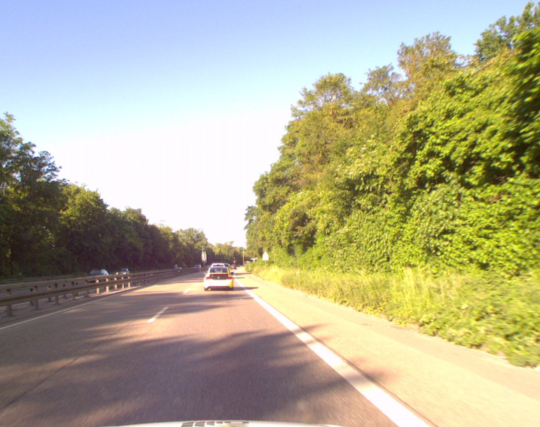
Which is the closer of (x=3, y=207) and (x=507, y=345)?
(x=507, y=345)

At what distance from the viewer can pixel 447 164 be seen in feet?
51.5

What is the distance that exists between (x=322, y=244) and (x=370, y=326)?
22.0 meters

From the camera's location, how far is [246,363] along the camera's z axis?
6.19 m

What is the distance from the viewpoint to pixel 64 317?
11.5 metres

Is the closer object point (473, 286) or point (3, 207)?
point (473, 286)

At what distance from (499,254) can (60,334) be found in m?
11.8

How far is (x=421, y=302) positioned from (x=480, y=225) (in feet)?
12.8

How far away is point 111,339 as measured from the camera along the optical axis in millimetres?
8048

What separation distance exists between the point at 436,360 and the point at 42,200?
5268cm

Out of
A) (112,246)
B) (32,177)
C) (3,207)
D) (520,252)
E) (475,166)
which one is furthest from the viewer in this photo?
(112,246)

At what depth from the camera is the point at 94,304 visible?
1541 centimetres

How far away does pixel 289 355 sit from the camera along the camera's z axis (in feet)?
22.3

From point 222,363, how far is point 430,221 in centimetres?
1169

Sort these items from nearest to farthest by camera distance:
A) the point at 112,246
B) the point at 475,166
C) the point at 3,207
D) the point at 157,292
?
the point at 475,166 → the point at 157,292 → the point at 3,207 → the point at 112,246

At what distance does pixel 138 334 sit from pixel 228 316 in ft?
12.3

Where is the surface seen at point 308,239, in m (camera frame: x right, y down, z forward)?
(2.99, 2.30, 36.63)

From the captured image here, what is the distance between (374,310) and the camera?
42.8 feet

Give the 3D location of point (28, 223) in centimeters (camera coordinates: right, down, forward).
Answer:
(-2974, 110, 4751)

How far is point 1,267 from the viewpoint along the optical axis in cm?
4086

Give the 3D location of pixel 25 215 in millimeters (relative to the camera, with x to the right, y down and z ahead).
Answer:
(-28435, 31, 44851)

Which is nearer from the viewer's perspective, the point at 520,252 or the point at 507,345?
the point at 507,345

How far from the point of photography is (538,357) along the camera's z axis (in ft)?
22.0
